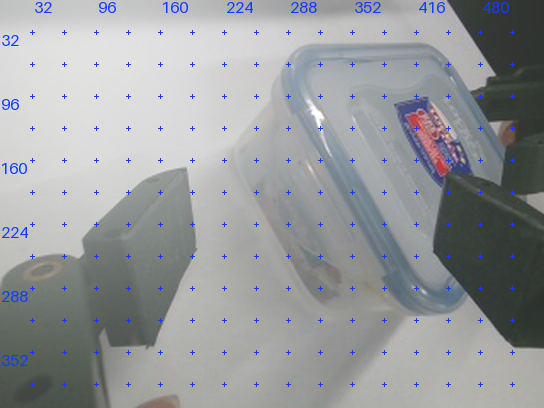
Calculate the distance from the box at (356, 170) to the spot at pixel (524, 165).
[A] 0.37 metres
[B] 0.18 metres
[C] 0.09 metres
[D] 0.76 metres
[C] 0.09 metres
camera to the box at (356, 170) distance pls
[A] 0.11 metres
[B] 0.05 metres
[A] 0.11 metres
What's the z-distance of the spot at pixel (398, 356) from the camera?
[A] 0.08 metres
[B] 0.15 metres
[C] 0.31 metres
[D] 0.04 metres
[B] 0.15 metres
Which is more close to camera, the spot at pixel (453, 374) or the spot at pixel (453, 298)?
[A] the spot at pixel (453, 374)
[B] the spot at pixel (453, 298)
[B] the spot at pixel (453, 298)
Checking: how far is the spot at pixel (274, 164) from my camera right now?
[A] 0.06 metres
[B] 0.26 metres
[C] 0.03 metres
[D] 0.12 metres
[D] 0.12 metres
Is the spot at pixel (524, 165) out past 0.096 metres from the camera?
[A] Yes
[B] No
[A] Yes
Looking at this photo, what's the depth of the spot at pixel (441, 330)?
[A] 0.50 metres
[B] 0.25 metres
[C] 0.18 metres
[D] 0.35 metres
[C] 0.18 metres
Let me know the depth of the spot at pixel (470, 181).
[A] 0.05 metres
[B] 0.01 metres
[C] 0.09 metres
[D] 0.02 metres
[C] 0.09 metres
